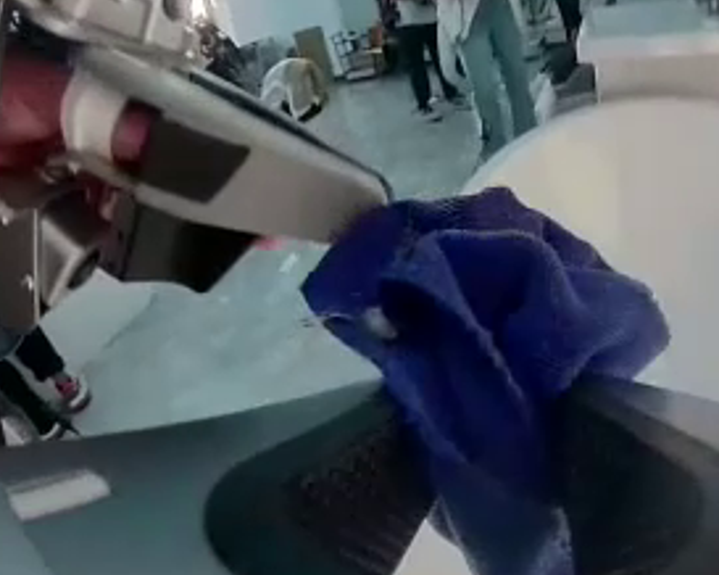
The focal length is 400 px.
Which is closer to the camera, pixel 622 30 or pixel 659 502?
pixel 659 502

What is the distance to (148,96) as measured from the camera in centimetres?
9.5

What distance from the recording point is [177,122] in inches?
3.75

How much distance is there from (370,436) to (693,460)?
0.194 ft

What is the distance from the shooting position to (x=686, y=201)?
545 mm

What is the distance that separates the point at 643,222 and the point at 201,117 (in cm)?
76.1

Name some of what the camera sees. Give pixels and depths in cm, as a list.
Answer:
- crumpled blue cloth [485,304]: 9.5 cm

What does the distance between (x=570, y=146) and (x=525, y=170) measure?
10.3cm

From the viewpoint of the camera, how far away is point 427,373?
9.4 centimetres

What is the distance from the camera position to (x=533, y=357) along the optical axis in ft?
0.28

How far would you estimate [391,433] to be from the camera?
0.09m

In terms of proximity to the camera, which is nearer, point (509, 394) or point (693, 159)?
point (509, 394)

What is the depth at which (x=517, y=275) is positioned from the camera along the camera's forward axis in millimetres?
92

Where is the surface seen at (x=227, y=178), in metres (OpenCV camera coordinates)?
(-0.036, -0.027, 0.106)

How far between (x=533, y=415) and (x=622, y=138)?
730 millimetres

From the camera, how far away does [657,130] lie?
21.44 inches

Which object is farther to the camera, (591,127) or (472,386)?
(591,127)

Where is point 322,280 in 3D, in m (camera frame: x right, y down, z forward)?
(-0.010, -0.002, 0.115)
